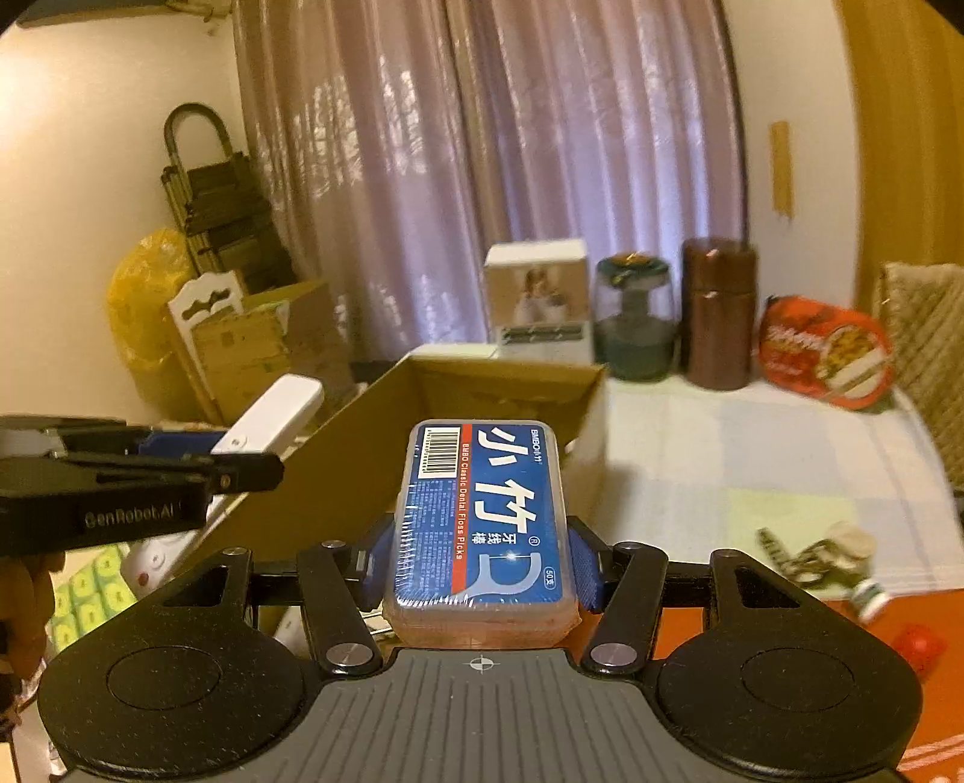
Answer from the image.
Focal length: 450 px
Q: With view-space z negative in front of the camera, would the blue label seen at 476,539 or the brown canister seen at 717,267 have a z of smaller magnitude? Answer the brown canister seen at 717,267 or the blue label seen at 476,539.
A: the blue label
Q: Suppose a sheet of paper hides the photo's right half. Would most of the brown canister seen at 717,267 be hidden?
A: yes
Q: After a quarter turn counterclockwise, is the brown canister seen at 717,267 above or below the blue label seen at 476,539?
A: above
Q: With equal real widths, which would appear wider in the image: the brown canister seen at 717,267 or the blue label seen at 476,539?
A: the blue label
